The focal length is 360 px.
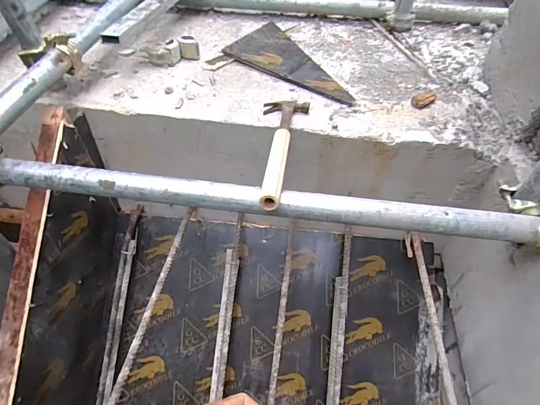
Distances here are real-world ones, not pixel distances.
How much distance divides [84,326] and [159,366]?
0.753 ft

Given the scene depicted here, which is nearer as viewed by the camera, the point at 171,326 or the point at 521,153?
the point at 521,153

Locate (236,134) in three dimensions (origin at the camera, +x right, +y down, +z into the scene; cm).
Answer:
(-7.8, -15.5, 82.5)

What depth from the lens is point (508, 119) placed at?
789mm

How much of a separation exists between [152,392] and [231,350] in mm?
243

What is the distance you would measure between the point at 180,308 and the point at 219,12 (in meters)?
0.916

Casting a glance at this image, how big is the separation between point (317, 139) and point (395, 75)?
12.41 inches

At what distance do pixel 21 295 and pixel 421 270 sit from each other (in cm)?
87.6

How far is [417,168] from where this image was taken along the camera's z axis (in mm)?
830

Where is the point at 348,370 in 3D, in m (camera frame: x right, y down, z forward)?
(0.212, 0.453, 0.971)

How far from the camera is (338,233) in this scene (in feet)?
3.288

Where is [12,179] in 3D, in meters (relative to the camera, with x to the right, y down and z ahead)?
(-0.448, -0.040, 0.625)

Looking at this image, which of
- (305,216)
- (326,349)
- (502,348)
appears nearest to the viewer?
(305,216)

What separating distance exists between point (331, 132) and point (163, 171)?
1.416ft

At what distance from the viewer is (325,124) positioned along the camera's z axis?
80.0 cm

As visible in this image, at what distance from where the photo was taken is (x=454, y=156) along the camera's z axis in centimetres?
79.1

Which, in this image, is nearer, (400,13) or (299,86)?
(299,86)

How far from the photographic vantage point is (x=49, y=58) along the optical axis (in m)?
0.731

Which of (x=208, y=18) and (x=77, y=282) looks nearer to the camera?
(x=77, y=282)

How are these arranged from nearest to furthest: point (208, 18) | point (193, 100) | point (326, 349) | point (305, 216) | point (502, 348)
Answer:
point (305, 216)
point (502, 348)
point (193, 100)
point (326, 349)
point (208, 18)

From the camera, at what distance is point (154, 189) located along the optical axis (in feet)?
1.995

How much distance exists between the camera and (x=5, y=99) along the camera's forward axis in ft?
2.119

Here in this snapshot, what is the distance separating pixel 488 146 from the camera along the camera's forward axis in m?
0.788
